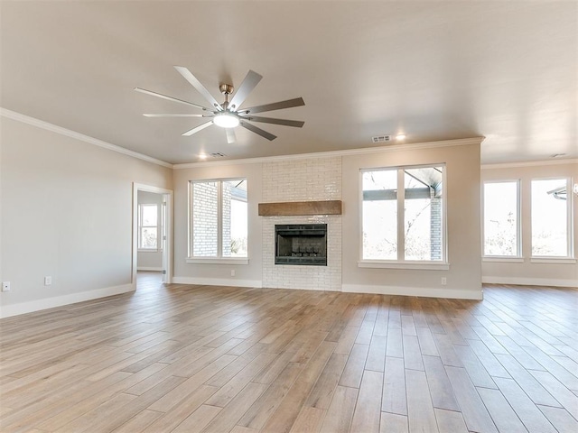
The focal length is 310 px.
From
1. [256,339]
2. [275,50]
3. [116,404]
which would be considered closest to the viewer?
[116,404]

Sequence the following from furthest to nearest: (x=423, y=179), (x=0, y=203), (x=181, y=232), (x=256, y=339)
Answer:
(x=181, y=232) > (x=423, y=179) > (x=0, y=203) > (x=256, y=339)

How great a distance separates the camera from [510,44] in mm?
2578

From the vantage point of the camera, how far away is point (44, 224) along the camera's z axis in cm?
450

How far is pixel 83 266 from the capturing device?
509 cm

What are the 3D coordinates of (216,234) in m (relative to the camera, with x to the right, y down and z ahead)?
(-1.63, 0.41, 6.92)

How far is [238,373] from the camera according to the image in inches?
96.3

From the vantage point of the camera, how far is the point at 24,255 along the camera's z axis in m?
4.24

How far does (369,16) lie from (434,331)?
126 inches

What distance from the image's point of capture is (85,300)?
504 cm

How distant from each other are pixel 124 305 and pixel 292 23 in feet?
14.9

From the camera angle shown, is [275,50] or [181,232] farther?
[181,232]

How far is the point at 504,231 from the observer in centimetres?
700

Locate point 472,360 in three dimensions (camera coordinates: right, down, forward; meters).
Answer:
(1.61, 1.26, 2.71)

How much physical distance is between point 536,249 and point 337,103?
6088mm

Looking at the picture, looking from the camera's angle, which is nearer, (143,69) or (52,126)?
(143,69)

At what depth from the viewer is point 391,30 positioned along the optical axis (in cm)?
241

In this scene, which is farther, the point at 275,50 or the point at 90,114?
the point at 90,114

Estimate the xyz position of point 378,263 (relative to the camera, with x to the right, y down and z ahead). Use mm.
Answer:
(1655, 873, 5699)

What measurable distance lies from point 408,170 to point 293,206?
7.50 ft

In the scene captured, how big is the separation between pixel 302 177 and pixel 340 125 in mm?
1883

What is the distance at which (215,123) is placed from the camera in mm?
3201

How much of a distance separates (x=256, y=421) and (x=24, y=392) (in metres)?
1.66
